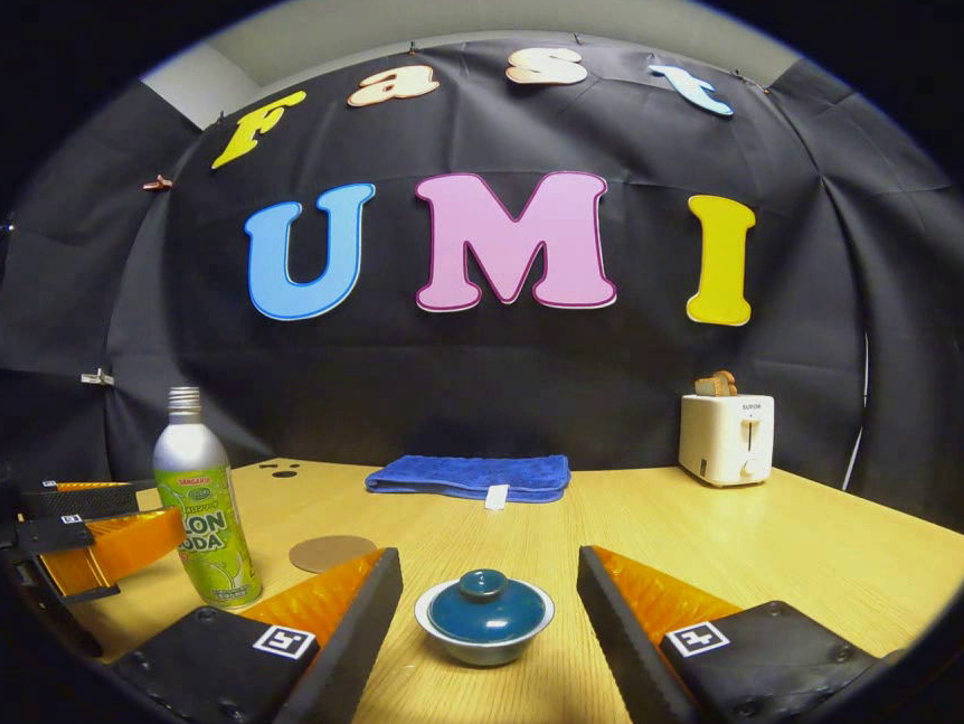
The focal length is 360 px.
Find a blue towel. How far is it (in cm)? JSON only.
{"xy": [459, 477], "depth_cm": 64.7}
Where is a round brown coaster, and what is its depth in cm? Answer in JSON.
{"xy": [320, 553], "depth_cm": 33.8}
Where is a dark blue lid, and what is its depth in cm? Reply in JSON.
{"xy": [483, 611], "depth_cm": 16.4}
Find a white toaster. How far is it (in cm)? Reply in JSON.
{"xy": [727, 424], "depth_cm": 51.3}
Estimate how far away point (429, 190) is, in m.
0.606
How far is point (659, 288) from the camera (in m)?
0.635
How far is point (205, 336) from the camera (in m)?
0.690
